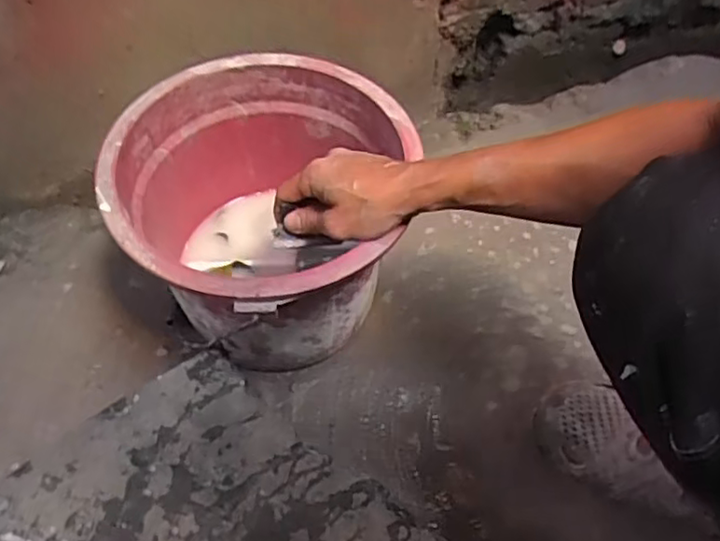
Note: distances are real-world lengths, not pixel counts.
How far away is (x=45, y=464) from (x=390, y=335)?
370 millimetres

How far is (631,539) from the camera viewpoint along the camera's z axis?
24.10 inches

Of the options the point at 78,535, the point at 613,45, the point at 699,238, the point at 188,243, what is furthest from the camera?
the point at 613,45

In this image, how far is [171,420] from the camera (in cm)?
51.9

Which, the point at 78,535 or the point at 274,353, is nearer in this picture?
the point at 78,535

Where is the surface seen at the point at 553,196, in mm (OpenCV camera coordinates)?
(142, -54, 479)

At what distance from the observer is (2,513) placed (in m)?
0.438

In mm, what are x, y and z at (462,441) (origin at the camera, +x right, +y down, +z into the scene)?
(105, 176, 673)

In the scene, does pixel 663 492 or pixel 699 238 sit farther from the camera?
pixel 663 492

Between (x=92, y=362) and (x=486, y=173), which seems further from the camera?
(x=92, y=362)

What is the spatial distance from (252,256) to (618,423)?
42.8 cm

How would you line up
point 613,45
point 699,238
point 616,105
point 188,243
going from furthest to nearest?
point 613,45
point 616,105
point 188,243
point 699,238

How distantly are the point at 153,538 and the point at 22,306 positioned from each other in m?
0.441

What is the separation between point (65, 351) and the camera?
0.731 meters

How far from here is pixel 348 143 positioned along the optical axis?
2.369ft

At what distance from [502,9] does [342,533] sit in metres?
0.930

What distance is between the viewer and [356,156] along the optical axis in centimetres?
53.7

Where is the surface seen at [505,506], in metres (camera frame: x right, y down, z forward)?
(0.141, 0.228, 0.634)

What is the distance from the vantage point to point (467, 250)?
0.803m

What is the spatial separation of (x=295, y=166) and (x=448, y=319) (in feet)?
0.824

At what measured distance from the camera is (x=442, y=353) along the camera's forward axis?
2.365 ft

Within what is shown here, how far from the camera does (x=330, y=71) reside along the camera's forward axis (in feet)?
2.195

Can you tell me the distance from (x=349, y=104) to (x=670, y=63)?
55.5cm
